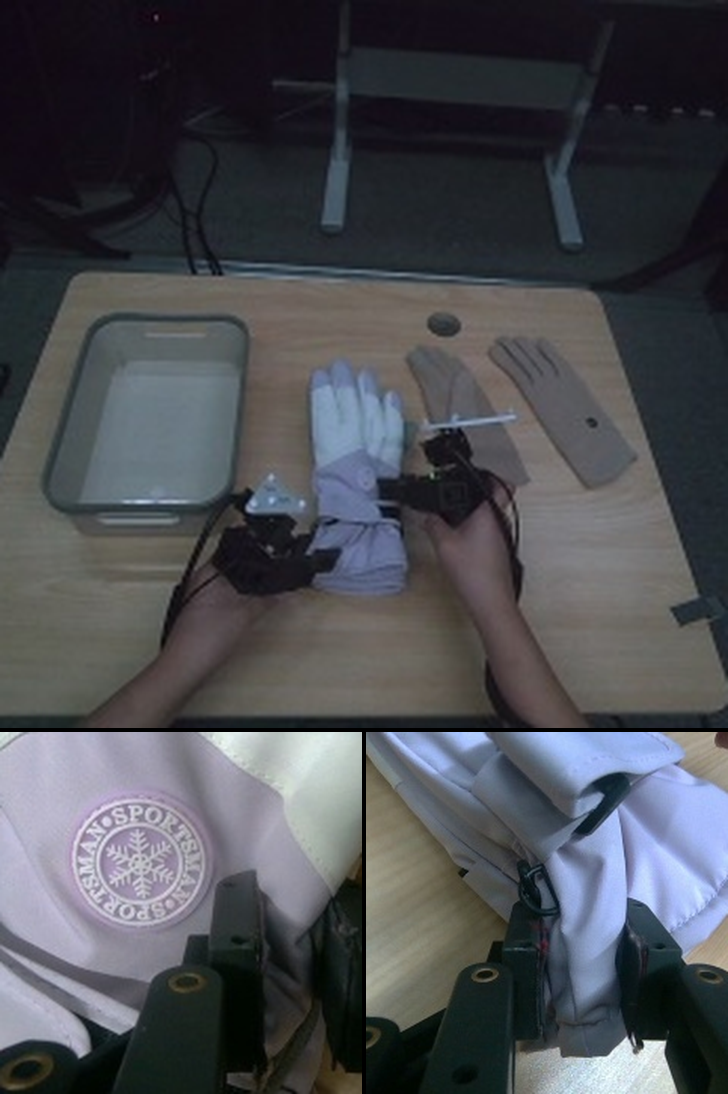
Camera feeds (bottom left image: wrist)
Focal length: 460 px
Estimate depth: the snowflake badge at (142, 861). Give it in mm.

around 88 millimetres

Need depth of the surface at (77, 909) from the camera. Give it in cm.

around 9.2 centimetres

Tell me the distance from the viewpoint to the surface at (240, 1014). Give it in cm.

around 7.4 centimetres

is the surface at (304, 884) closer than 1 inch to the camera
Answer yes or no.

no

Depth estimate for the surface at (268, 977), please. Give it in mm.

around 90 millimetres

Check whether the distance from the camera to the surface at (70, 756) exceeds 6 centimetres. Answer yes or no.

yes

